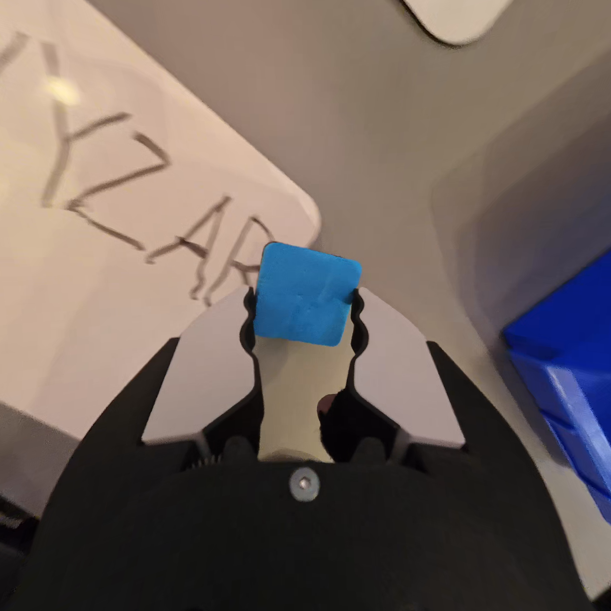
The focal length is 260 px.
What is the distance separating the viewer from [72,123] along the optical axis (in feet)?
0.472

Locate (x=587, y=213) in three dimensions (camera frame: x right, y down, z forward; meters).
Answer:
(0.216, -0.071, 0.196)

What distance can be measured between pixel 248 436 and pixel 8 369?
0.196 m

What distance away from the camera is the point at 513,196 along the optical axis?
186 millimetres

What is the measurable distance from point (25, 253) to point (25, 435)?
4.90 inches

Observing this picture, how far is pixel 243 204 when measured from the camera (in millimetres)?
164

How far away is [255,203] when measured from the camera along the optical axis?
165mm

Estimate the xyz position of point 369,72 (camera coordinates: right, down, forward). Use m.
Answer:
(0.040, -0.144, 0.159)

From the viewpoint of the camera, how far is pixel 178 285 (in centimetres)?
16.9

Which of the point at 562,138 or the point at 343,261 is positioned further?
the point at 562,138

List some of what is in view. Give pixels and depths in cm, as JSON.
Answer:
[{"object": "blue square eraser", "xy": [305, 307], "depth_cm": 13.4}, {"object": "stand", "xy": [453, 20], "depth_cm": 15.6}, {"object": "whiteboard", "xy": [99, 298], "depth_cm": 16.4}, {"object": "blue bin", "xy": [562, 363], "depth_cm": 15.0}]

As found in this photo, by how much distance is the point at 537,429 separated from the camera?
23.1cm

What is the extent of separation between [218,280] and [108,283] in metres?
0.068

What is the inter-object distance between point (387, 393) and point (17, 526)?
310mm

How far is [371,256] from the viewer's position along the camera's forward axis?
0.597 feet

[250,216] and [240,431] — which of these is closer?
[240,431]

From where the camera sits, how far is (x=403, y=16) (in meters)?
0.155

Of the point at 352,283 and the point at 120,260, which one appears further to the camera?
the point at 120,260
